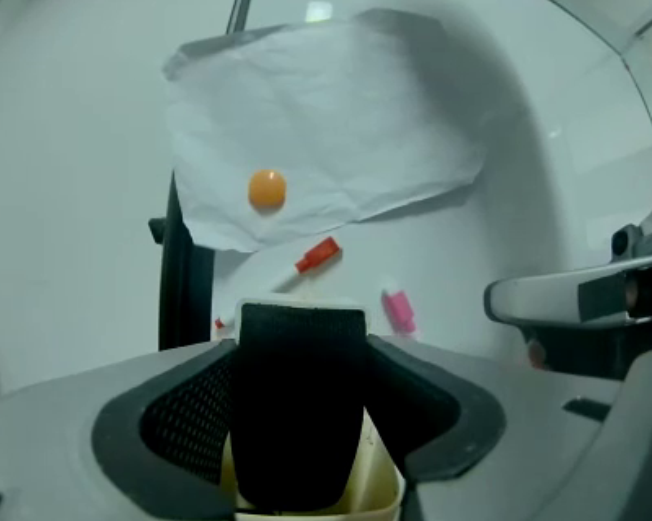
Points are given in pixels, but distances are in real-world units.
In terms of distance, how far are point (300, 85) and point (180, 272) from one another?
7.59 inches

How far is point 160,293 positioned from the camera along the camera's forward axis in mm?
168

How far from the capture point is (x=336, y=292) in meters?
0.194

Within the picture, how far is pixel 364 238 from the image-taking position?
19.8cm

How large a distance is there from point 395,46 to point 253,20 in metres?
0.159

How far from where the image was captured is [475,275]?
216 mm

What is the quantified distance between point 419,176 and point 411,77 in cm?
10.6

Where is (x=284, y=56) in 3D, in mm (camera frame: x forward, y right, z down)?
(179, -34, -190)

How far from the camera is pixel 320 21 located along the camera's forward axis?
0.596ft

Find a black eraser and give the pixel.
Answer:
(295, 402)

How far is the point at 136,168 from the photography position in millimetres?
177

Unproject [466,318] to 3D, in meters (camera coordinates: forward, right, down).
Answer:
(0.214, 0.128, 0.055)

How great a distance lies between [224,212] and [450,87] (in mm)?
249

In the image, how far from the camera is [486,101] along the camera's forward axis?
8.68 inches

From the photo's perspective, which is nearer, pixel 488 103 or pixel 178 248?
pixel 178 248

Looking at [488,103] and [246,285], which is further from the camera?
[488,103]

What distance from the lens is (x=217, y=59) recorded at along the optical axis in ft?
0.551
